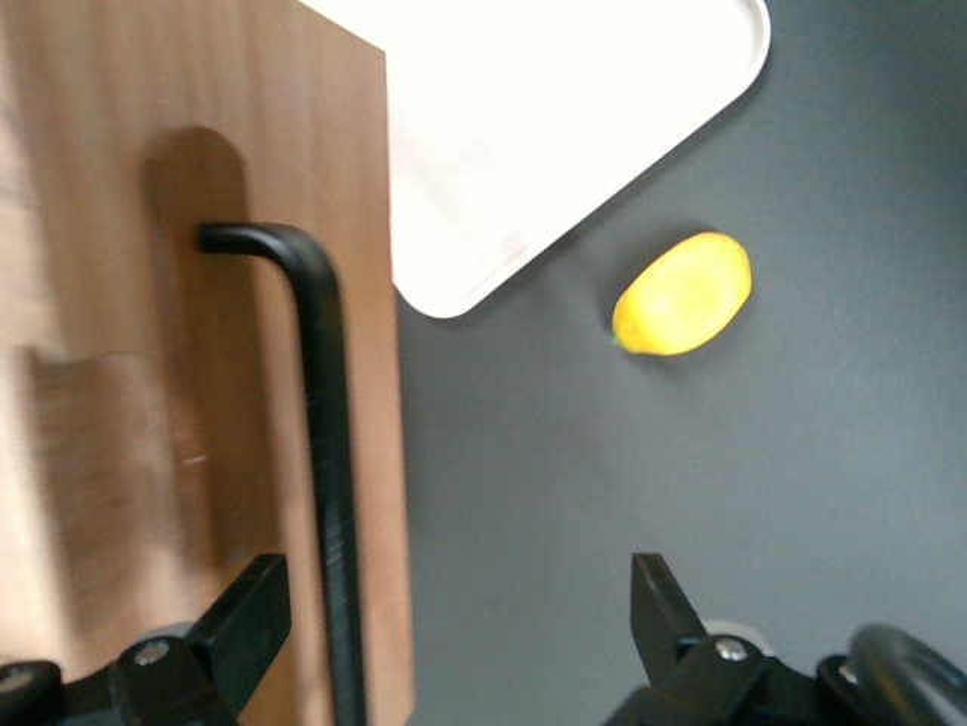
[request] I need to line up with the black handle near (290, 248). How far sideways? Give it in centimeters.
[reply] About 3.6 centimeters left, I think.
